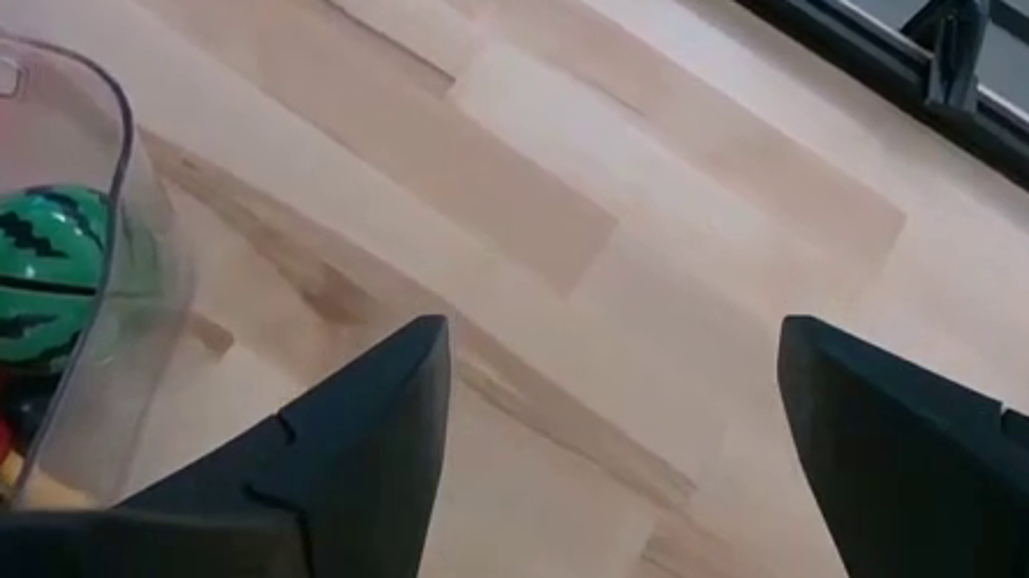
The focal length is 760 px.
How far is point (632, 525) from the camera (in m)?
0.285
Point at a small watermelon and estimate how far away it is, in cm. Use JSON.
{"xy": [19, 294], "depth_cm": 22.5}
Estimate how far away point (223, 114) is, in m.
0.319
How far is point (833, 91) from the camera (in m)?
0.375
